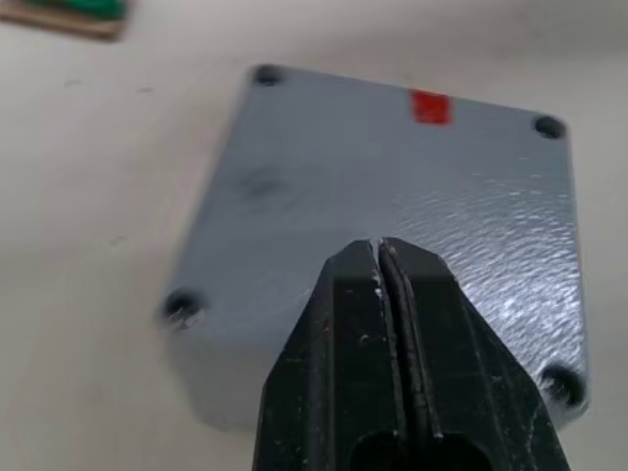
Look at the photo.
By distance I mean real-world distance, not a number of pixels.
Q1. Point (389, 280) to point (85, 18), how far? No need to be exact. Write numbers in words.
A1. Seven inches

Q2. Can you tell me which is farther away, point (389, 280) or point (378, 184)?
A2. Point (378, 184)

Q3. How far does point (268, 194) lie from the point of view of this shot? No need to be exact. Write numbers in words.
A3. Four inches

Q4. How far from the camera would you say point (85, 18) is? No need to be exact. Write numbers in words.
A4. Nine inches

